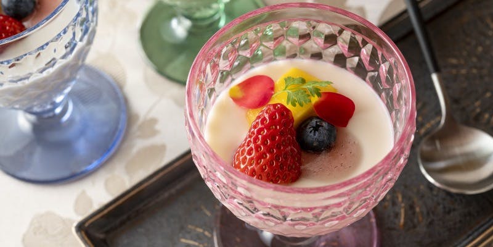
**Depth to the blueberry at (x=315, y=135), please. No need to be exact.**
The distance from the camera to the blueberry at (x=315, y=135) is 35 centimetres.

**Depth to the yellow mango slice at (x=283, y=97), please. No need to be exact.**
The distance from the camera to the yellow mango slice at (x=283, y=97) is 36 centimetres.

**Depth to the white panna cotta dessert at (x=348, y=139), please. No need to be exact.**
The distance from the camera to the white panna cotta dessert at (x=348, y=139) is 36 centimetres.

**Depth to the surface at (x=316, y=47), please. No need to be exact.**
The distance from the camera to the surface at (x=316, y=47) is 39 centimetres.

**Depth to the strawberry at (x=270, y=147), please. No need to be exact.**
The distance from the camera to the strawberry at (x=270, y=147) is 34 centimetres.

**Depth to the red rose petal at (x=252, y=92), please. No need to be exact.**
The distance from the camera to the red rose petal at (x=252, y=92) is 37 centimetres.

